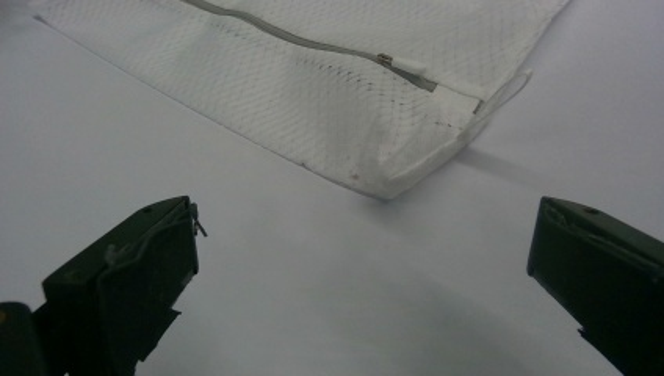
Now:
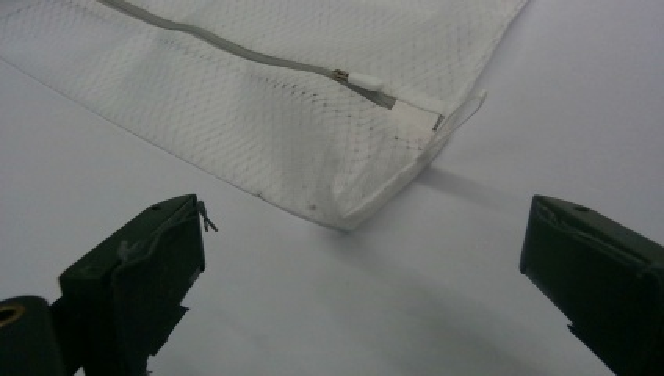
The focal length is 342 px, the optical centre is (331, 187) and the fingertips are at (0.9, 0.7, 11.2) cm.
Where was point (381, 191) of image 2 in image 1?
[424, 161]
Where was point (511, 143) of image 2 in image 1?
[549, 129]
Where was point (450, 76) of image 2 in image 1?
[491, 64]
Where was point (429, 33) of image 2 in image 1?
[472, 24]
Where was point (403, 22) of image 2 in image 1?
[446, 13]
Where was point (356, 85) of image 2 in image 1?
[399, 68]
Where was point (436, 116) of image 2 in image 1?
[476, 101]
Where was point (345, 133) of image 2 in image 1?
[389, 110]
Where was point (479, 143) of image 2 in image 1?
[518, 127]
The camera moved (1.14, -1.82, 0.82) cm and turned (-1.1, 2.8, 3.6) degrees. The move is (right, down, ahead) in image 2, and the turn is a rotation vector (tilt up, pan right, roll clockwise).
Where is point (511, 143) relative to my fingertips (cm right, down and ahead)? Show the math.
Same point in image 1: (549, 129)
Lens distortion: small
Without the rotation = (549, 129) rotated by (1.1, -2.8, -3.6) degrees = (523, 111)
Shift in y = 111 − 143 = -32 px
Pixels from centre = 111 − 187 = -76 px
Depth = (focal length × move down − pixels from centre × move ahead) ÷ shift = (342 × (-1.82) − (-76) × 0.82) ÷ (-32) = (-622.44 − (-62.32)) ÷ (-32) = -560.12 ÷ (-32) = 17.5 cm
Right of the camera = (x − centre x) × depth ÷ focal length = (511 − 331) × 17.5 ÷ 342 = 9.2 cm
Down from the camera = (y − centre y) × depth ÷ focal length = (143 − 187) × 17.5 ÷ 342 = -2.3 cm
From the fingertips = (right, down, depth) − fingertips = (9.2, -2.3, 17.5) − (0.9, 0.7, 11.2) = (8.3, -3.0, 6.3) cm
Would the fingertips close on that exact spot? no
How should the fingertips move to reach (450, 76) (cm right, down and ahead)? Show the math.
Same point in image 1: (491, 64)
Lens distortion: small
Without the rotation = (491, 64) rotated by (1.1, -2.8, -3.6) degrees = (464, 50)
Shift in y = 50 − 76 = -26 px
Pixels from centre = 50 − 187 = -137 px
Depth = (focal length × move down − pixels from centre × move ahead) ÷ shift = (342 × (-1.82) − (-137) × 0.82) ÷ (-26) = (-622.44 − (-112.34)) ÷ (-26) = -510.1 ÷ (-26) = 19.6 cm
Right of the camera = (x − centre x) × depth ÷ focal length = (450 − 331) × 19.6 ÷ 342 = 6.8 cm
Down from the camera = (y − centre y) × depth ÷ focal length = (76 − 187) × 19.6 ÷ 342 = -6.4 cm
From the fingertips = (right, down, depth) − fingertips = (6.8, -6.4, 19.6) − (0.9, 0.7, 11.2) = (5.9, -7.1, 8.4) cm
Would the fingertips close on that exact spot? no
